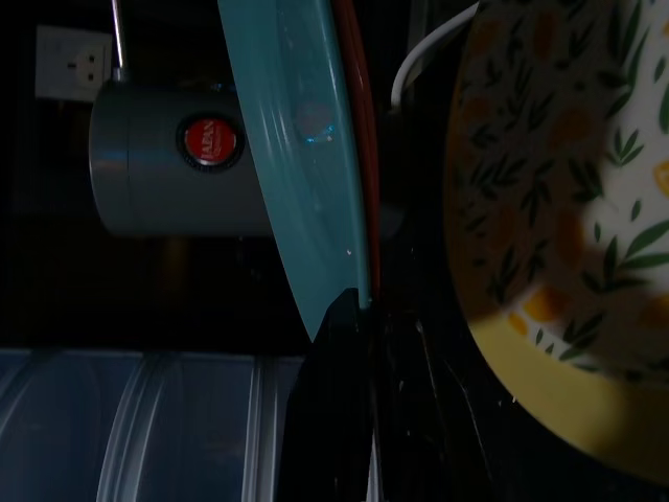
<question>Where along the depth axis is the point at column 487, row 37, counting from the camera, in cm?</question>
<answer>~22 centimeters</answer>
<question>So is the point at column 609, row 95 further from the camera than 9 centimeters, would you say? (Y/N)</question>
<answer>Y</answer>
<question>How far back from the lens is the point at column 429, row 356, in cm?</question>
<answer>~8 centimeters</answer>
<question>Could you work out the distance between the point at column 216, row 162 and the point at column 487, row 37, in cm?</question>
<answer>~20 centimeters</answer>
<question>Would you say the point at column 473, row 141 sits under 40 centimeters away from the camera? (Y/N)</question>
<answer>Y</answer>
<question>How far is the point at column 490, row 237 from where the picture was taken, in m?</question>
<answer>~0.20 meters</answer>
